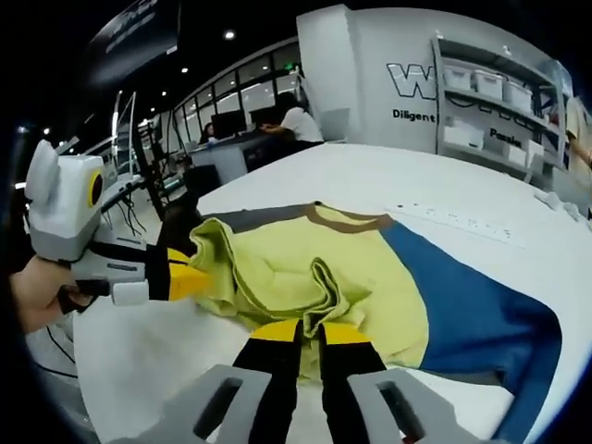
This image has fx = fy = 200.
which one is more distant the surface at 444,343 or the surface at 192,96 surface at 192,96
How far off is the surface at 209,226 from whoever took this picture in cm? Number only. 18.2
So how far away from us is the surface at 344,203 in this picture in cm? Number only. 35.1
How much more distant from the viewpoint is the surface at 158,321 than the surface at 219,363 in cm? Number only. 3.6
